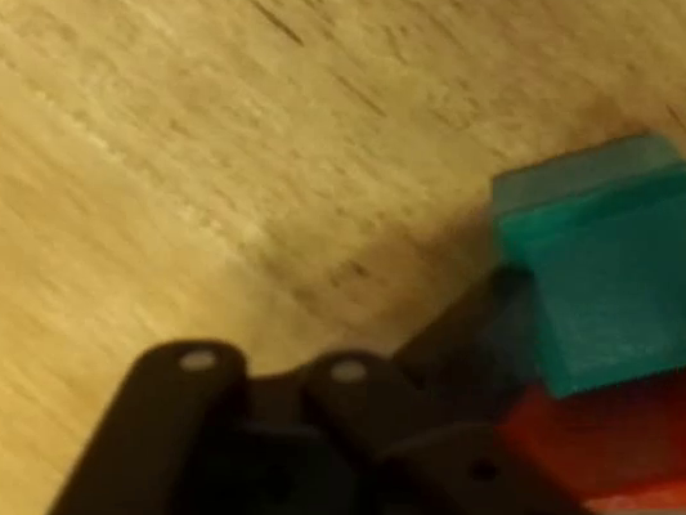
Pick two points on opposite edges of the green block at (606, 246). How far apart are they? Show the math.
Real size ≈ 4.2 cm
Opposite edges: (578, 151), (644, 376)
Apparent size = √((644 - 578)² + (376 - 151)²) = 234 px
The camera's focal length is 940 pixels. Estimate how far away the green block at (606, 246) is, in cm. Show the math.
Distance = focal length × real size / apparent size = 940 × 4.2 / 234 = 16.9 cm
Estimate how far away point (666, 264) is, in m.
0.155
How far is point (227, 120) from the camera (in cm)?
17.5
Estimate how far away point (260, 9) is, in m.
0.169
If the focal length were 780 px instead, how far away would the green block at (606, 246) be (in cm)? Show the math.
Distance = focal length × real size / apparent size = 780 × 4.2 / 234 = 14.0 cm
